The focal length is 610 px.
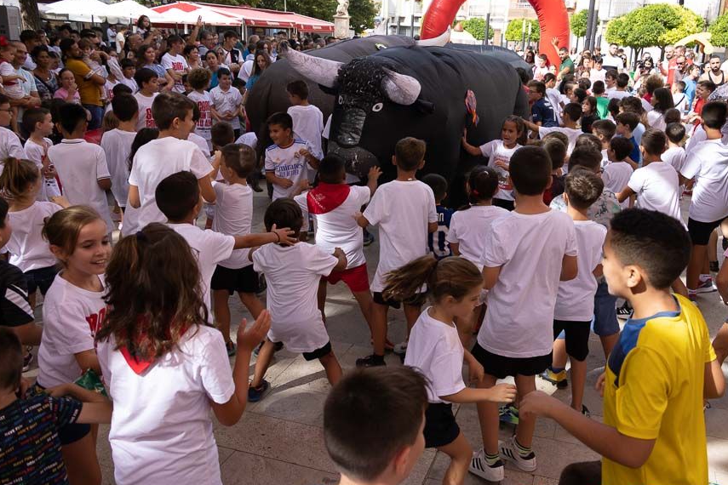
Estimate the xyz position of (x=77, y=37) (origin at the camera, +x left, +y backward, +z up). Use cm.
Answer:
(579, -1299, 418)

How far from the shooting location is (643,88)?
11713 mm

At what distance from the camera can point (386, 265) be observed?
4298 millimetres

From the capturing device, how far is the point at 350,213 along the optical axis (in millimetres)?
4475

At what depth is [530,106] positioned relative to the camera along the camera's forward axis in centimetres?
908

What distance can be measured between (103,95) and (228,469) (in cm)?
666

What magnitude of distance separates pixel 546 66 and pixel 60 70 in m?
9.42

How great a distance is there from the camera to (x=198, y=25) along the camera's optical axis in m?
20.6

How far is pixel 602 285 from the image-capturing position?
4.12 meters

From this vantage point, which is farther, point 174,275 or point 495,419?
point 495,419

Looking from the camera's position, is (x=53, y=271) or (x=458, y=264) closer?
(x=458, y=264)

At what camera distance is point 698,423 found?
1.92 meters

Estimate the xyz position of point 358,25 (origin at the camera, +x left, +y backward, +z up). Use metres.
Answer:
(0.39, -47.68, 16.92)

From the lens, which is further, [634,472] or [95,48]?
[95,48]

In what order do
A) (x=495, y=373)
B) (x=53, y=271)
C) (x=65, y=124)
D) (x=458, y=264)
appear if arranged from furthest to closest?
(x=65, y=124) > (x=53, y=271) > (x=495, y=373) > (x=458, y=264)

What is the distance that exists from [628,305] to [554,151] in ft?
5.42

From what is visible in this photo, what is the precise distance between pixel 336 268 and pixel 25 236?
6.21ft

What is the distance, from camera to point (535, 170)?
3130mm

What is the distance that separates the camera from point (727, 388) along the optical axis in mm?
4242

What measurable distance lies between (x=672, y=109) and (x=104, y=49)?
10200 millimetres

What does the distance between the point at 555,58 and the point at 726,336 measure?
11.2 m

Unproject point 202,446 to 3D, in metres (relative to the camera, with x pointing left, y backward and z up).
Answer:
(0.56, -2.20, -0.71)

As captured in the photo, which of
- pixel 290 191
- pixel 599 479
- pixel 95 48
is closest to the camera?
pixel 599 479
